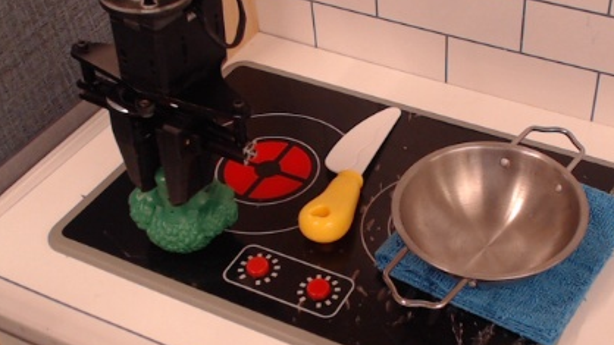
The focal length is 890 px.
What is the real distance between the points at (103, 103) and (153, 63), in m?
0.060
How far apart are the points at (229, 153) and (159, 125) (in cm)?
4.2
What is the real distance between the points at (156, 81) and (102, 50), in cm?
5.0
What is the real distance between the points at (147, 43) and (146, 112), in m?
0.047
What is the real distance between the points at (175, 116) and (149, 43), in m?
0.044
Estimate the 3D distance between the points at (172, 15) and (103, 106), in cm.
7.9
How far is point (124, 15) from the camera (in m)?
0.372
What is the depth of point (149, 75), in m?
0.399
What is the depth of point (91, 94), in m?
0.439
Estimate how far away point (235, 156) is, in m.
0.411
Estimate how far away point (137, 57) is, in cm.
39.6
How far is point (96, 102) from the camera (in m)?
0.440
